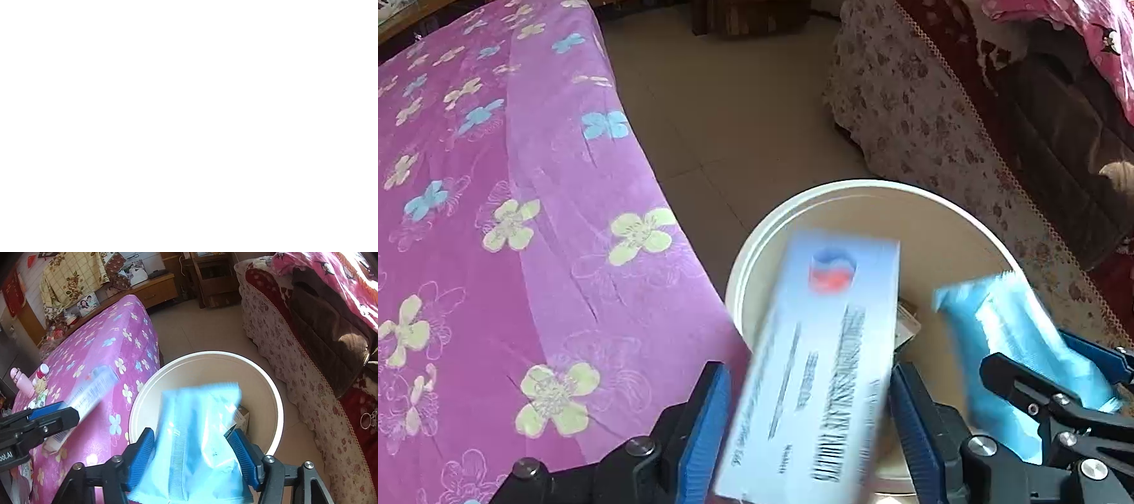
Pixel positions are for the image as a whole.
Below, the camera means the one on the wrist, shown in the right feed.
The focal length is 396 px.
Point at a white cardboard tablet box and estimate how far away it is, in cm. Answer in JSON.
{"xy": [818, 395], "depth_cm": 11.3}
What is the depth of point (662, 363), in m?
0.155
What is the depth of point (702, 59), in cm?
105.6
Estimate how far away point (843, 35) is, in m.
0.746
